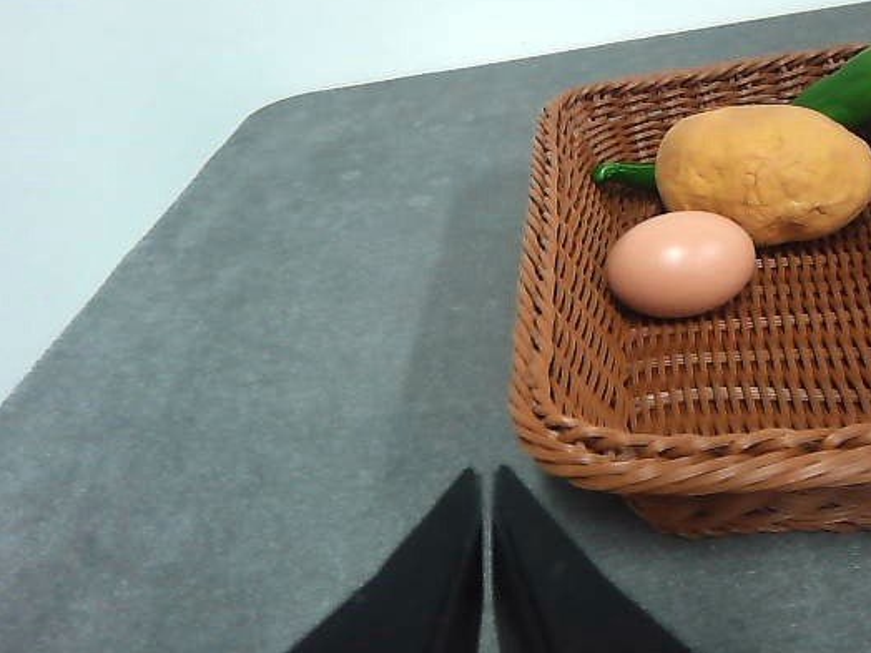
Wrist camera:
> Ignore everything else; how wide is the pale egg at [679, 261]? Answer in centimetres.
Looks like 6 cm.
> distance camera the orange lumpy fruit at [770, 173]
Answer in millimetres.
314 mm, roughly.
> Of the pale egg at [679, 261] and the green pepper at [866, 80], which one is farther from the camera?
The green pepper, it's more distant.
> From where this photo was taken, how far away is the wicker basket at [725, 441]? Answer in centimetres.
I'd say 19 cm.
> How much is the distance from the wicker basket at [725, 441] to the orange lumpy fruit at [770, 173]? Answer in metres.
That's roughly 0.16 m.
